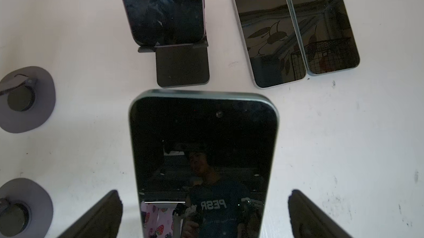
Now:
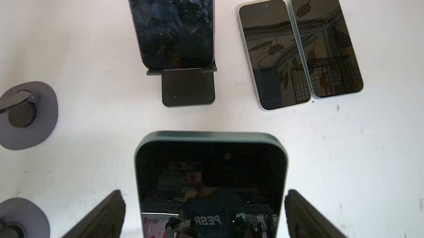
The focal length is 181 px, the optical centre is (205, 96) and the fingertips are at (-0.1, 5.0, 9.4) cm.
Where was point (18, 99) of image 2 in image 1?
[15, 82]
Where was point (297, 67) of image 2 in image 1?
[297, 51]
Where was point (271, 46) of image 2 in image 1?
[270, 33]
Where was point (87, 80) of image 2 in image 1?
[82, 64]
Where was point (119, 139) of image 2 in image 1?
[116, 120]
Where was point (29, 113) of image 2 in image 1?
[27, 97]
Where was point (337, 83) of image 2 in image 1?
[337, 65]
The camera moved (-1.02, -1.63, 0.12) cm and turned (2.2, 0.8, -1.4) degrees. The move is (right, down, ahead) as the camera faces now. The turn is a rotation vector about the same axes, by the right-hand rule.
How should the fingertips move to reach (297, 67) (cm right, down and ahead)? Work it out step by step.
Same point in image 1: (297, 51)
Lens distortion: small, but non-square pixels can throw off triangulation
Depth by eye ≈ 24.7 cm
Right of the camera ≈ 12.6 cm
Down from the camera ≈ -3.8 cm
Offset = (right, down, depth) − fingertips = (12.6, -3.8, 24.7) − (-0.1, 5.0, 9.4) = (12.7, -8.8, 15.3) cm
Between the fingers? no
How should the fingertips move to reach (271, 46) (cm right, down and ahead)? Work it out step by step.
Same point in image 1: (270, 33)
Lens distortion: small, but non-square pixels can throw off triangulation
Depth by eye ≈ 25.2 cm
Right of the camera ≈ 9.1 cm
Down from the camera ≈ -6.6 cm
Offset = (right, down, depth) − fingertips = (9.1, -6.6, 25.2) − (-0.1, 5.0, 9.4) = (9.2, -11.6, 15.8) cm
Between the fingers? no
